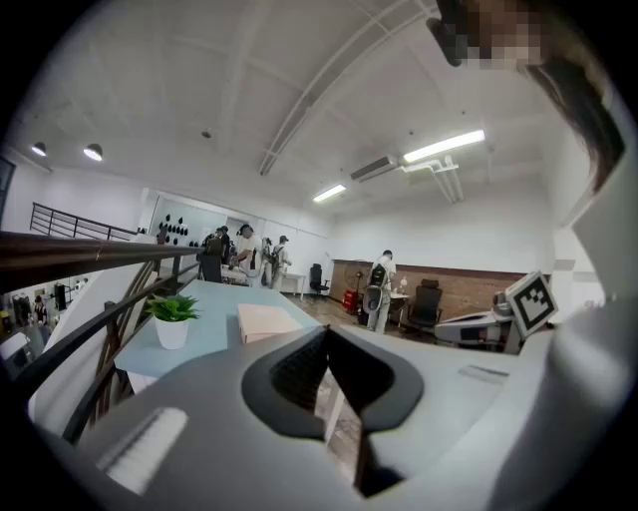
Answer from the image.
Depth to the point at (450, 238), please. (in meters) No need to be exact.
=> It's roughly 2.37 meters from the lens.
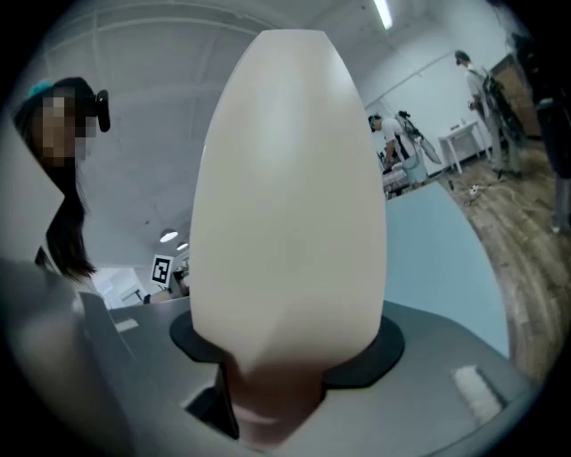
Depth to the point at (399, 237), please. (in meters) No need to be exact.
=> It's roughly 0.40 meters from the lens.
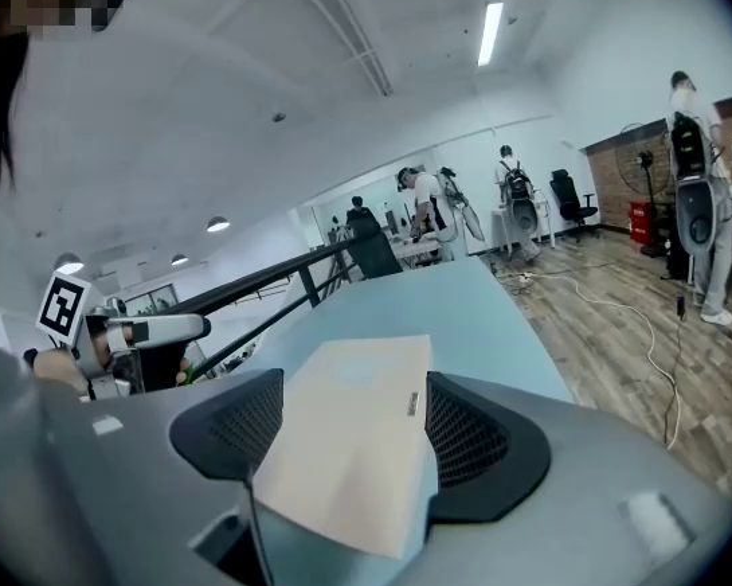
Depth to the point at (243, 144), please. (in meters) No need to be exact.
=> It's roughly 2.93 meters from the lens.
